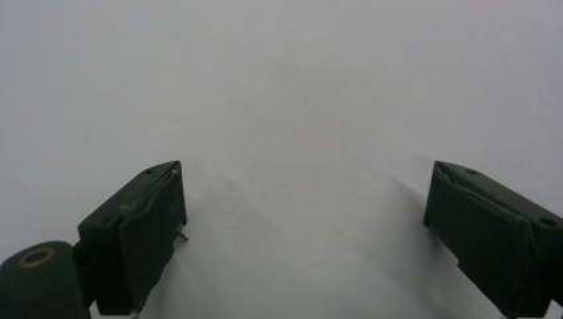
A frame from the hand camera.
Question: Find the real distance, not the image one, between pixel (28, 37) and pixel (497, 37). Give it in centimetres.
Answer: 24 centimetres.

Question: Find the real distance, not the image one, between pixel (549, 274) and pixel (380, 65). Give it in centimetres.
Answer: 10 centimetres.

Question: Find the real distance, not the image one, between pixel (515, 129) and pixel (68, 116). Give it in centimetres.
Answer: 19 centimetres.

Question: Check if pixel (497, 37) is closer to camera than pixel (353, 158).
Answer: No.

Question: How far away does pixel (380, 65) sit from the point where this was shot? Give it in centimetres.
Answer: 14 centimetres.

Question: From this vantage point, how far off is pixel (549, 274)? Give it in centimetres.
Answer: 6 centimetres.

